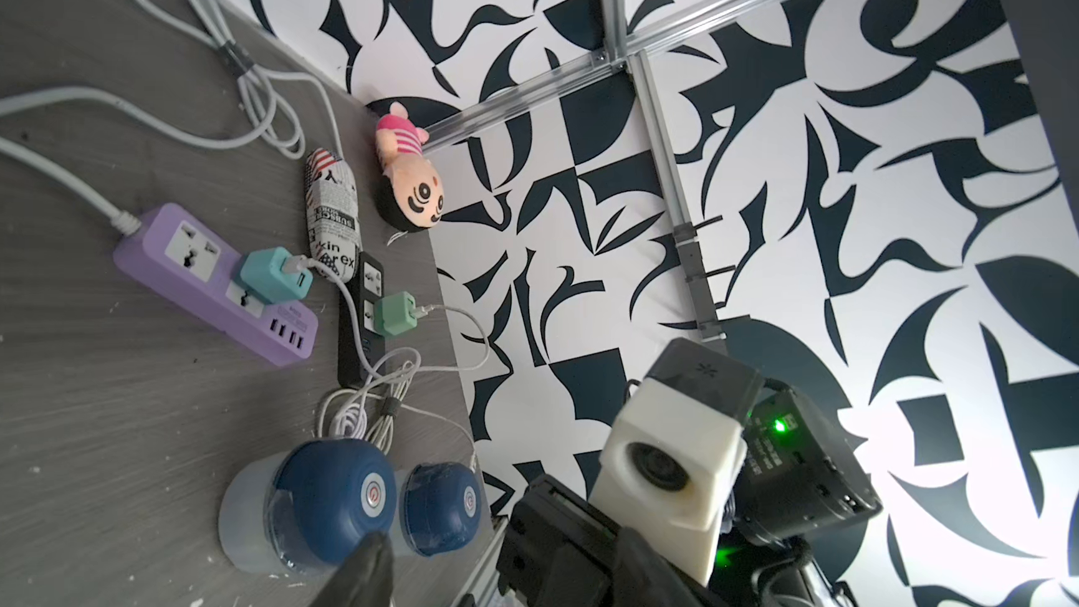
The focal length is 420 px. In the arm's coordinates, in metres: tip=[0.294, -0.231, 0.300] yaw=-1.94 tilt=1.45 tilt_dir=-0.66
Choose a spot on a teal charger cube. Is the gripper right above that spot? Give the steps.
Teal charger cube: at (277, 287)
Spot straight below the gripper: left of the picture
Offset right in the picture ≈ 0.038 m
Offset up in the picture ≈ 0.226 m
Picture right, in the arm's axes = (cos(yaw), sin(yaw)) = (cos(-1.94), sin(-1.94)) = (-0.361, -0.933)
Picture up, in the arm's axes = (-sin(yaw), cos(yaw)) = (0.933, -0.361)
Move = offset right × picture right + offset up × picture up = 0.038 × (-0.361, -0.933) + 0.226 × (0.933, -0.361) = (0.197, -0.117) m
New position = tip + move = (0.294, -0.231) + (0.197, -0.117) = (0.491, -0.348) m
Length of the move = √(0.197² + (-0.117)²) = 0.229 m
Lined up (within 0.02 m)? 0.229 ≥ 0.02, so no
